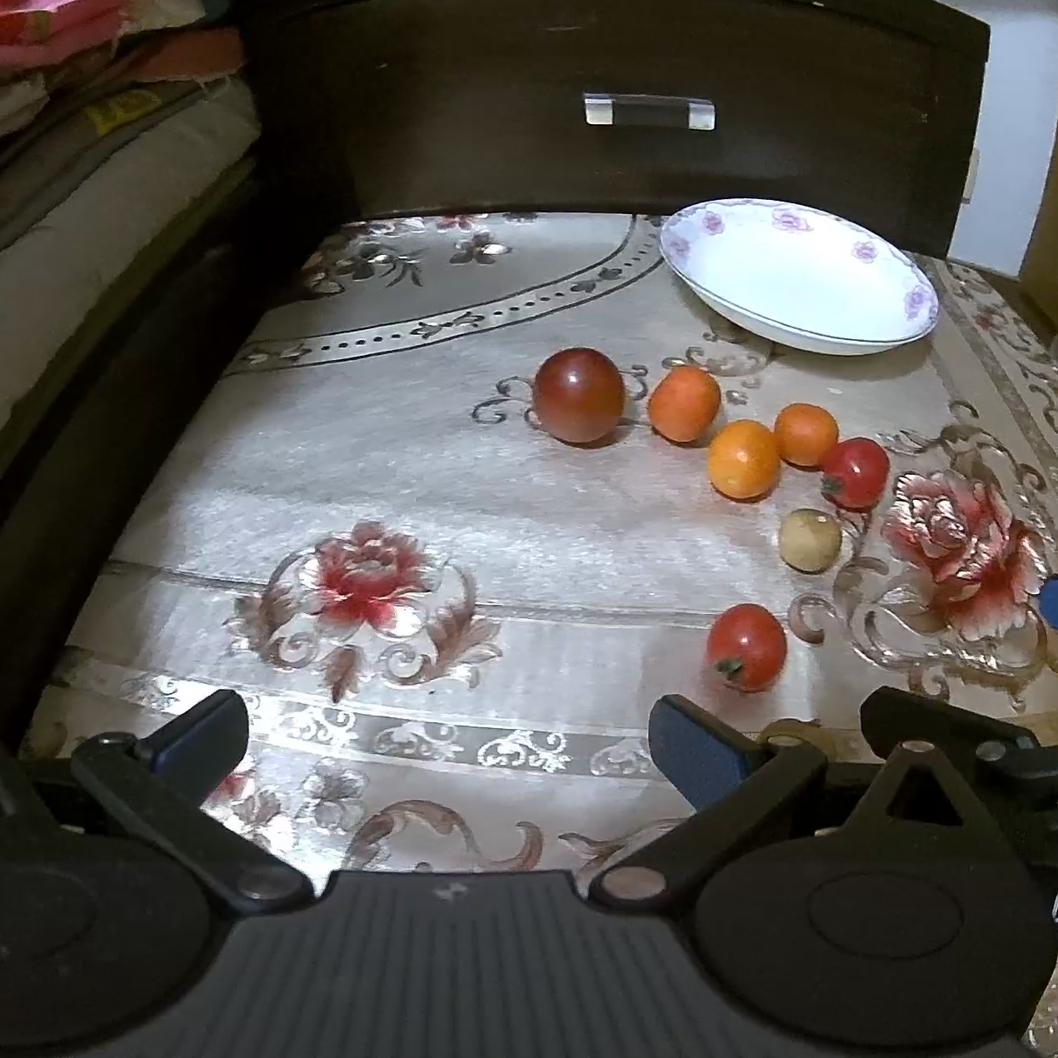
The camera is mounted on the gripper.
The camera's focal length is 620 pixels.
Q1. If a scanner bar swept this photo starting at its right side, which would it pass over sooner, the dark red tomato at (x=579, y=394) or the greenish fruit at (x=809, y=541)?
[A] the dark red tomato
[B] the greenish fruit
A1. B

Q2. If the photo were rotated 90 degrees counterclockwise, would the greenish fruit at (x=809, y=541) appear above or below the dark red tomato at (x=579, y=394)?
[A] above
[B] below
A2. A

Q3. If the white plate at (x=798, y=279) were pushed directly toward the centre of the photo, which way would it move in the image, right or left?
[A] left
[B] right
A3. A

